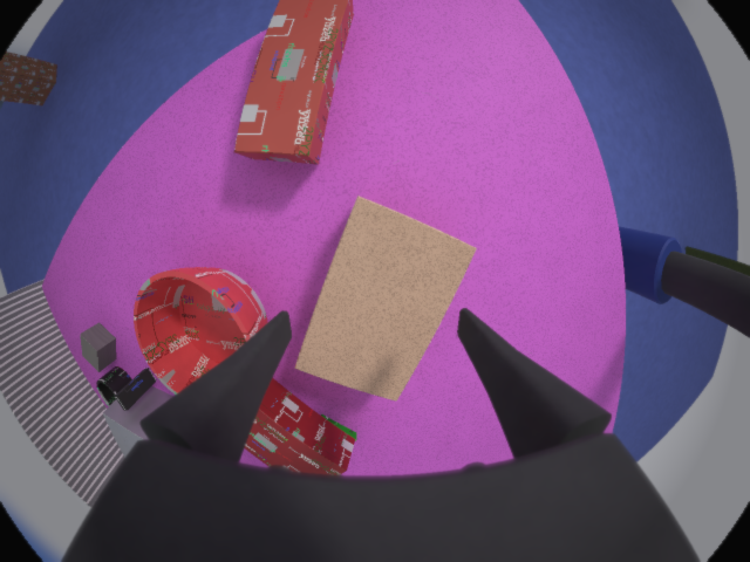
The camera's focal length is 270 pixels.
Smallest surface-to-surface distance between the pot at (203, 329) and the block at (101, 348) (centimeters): 13
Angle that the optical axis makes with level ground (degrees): 74
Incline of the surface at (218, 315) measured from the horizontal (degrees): 0
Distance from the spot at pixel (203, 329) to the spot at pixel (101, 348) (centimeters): 17
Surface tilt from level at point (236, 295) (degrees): 81
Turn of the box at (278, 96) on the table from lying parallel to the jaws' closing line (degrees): 80
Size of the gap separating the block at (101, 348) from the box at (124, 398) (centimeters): 6
